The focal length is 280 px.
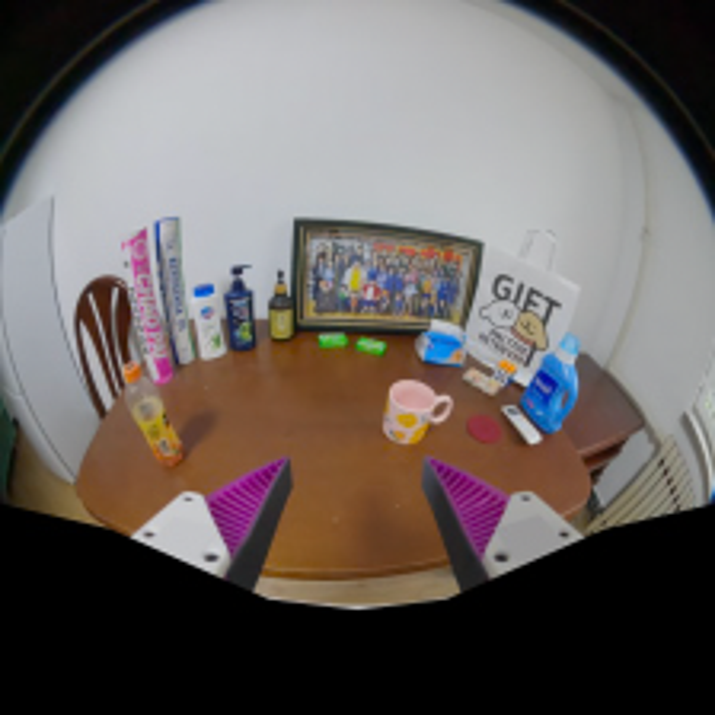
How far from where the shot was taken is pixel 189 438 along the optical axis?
48.1 centimetres

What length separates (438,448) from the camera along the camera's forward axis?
540 mm

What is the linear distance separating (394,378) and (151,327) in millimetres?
630

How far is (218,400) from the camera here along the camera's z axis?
1.928 ft

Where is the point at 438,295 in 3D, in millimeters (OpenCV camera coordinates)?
(268, -205, 901)

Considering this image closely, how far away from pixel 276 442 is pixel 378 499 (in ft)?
0.740

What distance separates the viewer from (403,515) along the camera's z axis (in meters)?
0.406

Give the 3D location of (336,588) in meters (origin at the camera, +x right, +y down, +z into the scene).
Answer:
(-0.107, 1.104, 0.961)

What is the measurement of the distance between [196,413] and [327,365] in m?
0.363

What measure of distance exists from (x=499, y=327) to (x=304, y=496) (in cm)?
69.5

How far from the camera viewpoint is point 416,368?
0.778m

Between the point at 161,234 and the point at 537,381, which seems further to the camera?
the point at 537,381

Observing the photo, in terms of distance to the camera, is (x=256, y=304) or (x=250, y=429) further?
(x=256, y=304)

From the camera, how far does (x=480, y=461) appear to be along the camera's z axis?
1.692ft

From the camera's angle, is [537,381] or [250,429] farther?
[537,381]

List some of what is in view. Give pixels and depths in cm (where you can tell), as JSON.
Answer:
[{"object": "pale pink mug", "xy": [413, 410]}, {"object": "white gift bag", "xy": [525, 320], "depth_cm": 69.4}, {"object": "round wooden table", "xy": [320, 432], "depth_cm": 54.9}, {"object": "blue container", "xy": [550, 391], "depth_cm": 57.0}, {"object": "wooden chair", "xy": [106, 330]}]

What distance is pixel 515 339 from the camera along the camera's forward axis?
73.1cm

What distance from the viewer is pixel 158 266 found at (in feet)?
1.678
